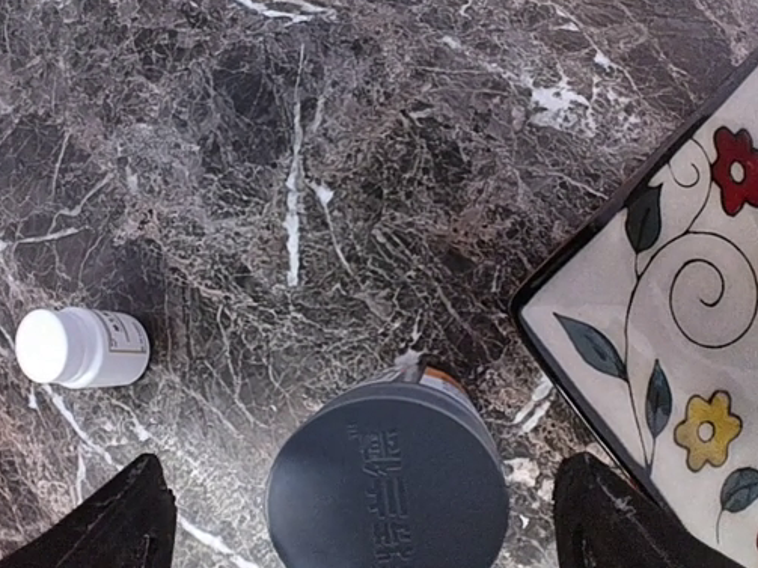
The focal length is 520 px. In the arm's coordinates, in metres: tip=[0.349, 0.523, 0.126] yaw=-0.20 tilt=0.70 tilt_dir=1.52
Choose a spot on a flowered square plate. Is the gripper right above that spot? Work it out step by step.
Flowered square plate: at (669, 323)
Spot straight below the gripper: (365, 485)
Offset right in the picture ≈ 0.113 m
Offset up in the picture ≈ 0.033 m
Picture right, in the arm's axes = (cos(yaw), sin(yaw)) = (cos(-0.20), sin(-0.20)) = (0.980, -0.199)
Picture up, in the arm's axes = (-sin(yaw), cos(yaw)) = (0.199, 0.980)
Move = offset right × picture right + offset up × picture up = 0.113 × (0.980, -0.199) + 0.033 × (0.199, 0.980) = (0.117, 0.010) m
Target = tip + move = (0.349, 0.523) + (0.117, 0.010) = (0.466, 0.533) m
Length of the move = √(0.117² + 0.010²) = 0.117 m
Lined up (within 0.02 m)? 0.117 ≥ 0.02, so no
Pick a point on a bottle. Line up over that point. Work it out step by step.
Bottle: at (73, 345)
Spot straight below the gripper: (365, 485)
Offset right in the picture ≈ -0.114 m
Offset up in the picture ≈ 0.026 m
Picture right, in the arm's axes = (cos(yaw), sin(yaw)) = (cos(-0.20), sin(-0.20)) = (0.980, -0.199)
Picture up, in the arm's axes = (-sin(yaw), cos(yaw)) = (0.199, 0.980)
Move = offset right × picture right + offset up × picture up = -0.114 × (0.980, -0.199) + 0.026 × (0.199, 0.980) = (-0.107, 0.048) m
Target = tip + move = (0.349, 0.523) + (-0.107, 0.048) = (0.242, 0.571) m
Length of the move = √((-0.107)² + 0.048²) = 0.117 m
Lined up to begin with (within 0.02 m)? 0.117 ≥ 0.02, so no
